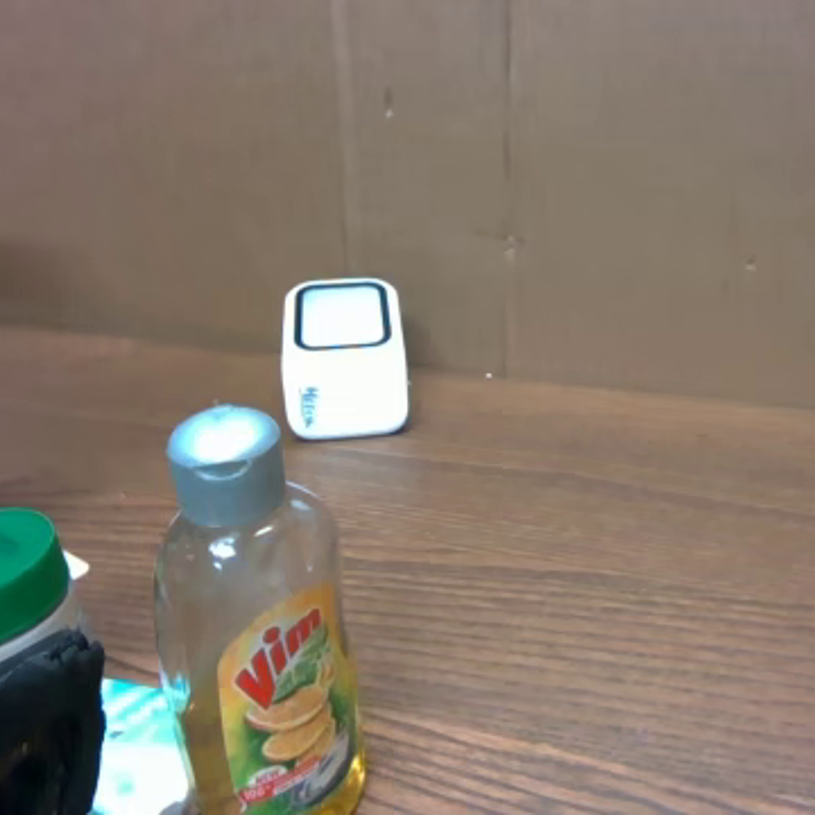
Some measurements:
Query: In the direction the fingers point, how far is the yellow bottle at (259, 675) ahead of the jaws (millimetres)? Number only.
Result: 100
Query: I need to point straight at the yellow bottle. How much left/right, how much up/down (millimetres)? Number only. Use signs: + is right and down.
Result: [-74, +100]
